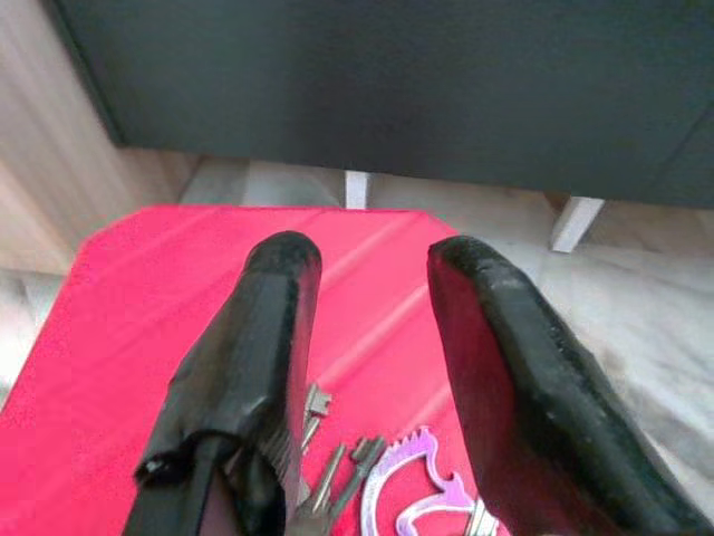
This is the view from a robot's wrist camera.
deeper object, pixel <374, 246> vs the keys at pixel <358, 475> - pixel <374, 246>
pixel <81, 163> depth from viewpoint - 61.4cm
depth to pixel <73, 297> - 26.4cm
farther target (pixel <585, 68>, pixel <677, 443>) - pixel <677, 443>
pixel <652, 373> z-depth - 72.8cm
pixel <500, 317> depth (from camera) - 6.3cm
